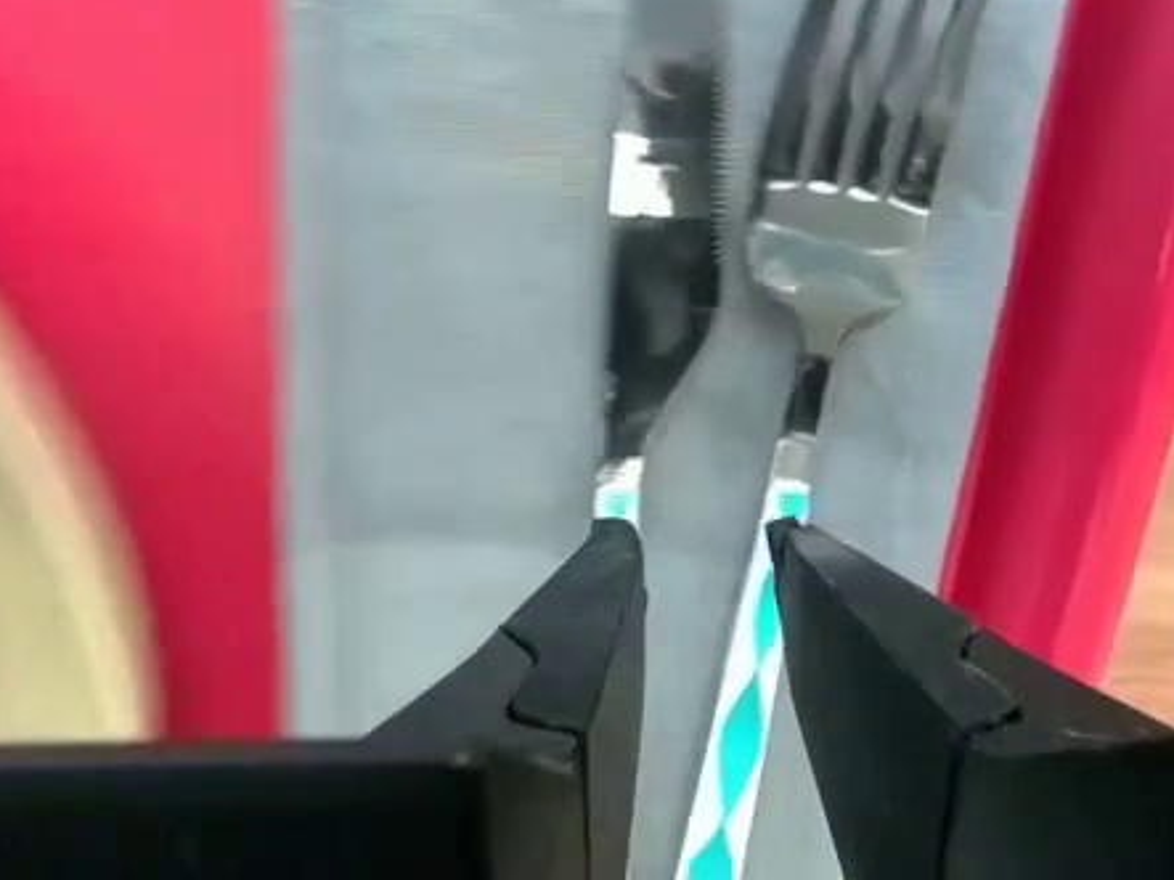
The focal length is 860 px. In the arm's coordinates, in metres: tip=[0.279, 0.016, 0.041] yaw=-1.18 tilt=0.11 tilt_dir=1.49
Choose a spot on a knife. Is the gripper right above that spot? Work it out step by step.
Knife: pixel (666, 245)
Going straight down, the gripper lands at: (726, 429)
Error right in the image ~ -0.011 m
Error up in the image ~ 0.031 m
Image right, in the arm's axes = (cos(yaw), sin(yaw)) = (cos(-1.18), sin(-1.18)) = (0.381, -0.925)
Image up, in the arm's axes = (-sin(yaw), cos(yaw)) = (0.925, 0.381)
Move = error right * image right + error up * image up = -0.011 * (0.381, -0.925) + 0.031 * (0.925, 0.381) = (0.024, 0.022) m
Goal = tip + move = (0.279, 0.016) + (0.024, 0.022) = (0.303, 0.038) m
Distance to move = sqrt(0.024**2 + 0.022**2) = 0.033 m
Lined up (within 0.02 m)? 0.033 >= 0.02, so no
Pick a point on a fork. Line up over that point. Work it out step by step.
Fork: pixel (838, 218)
Going straight down, the gripper lands at: (726, 429)
Error right in the image ~ 0.017 m
Error up in the image ~ 0.036 m
Image right, in the arm's axes = (cos(yaw), sin(yaw)) = (cos(-1.18), sin(-1.18)) = (0.381, -0.925)
Image up, in the arm's axes = (-sin(yaw), cos(yaw)) = (0.925, 0.381)
Move = error right * image right + error up * image up = 0.017 * (0.381, -0.925) + 0.036 * (0.925, 0.381) = (0.040, -0.002) m
Goal = tip + move = (0.279, 0.016) + (0.040, -0.002) = (0.319, 0.014) m
Distance to move = sqrt(0.040**2 + (-0.002)**2) = 0.040 m
Lined up before the move (within 0.02 m)? 0.040 >= 0.02, so no
